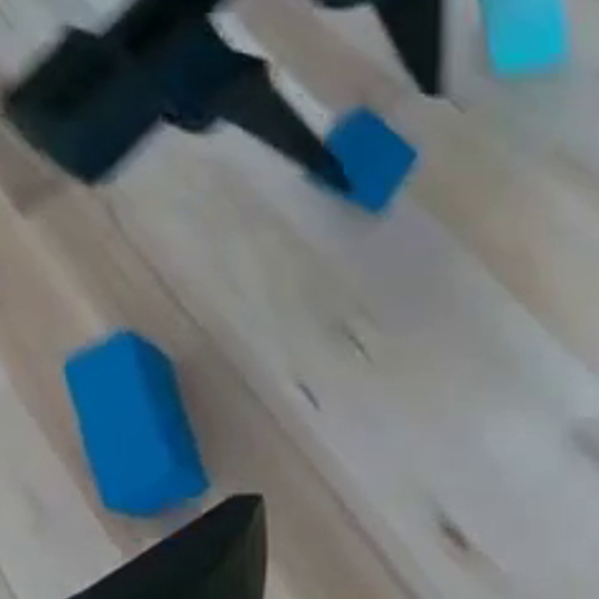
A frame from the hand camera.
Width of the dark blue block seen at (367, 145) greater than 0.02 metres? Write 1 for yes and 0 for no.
1
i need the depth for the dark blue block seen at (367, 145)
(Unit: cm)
31.6
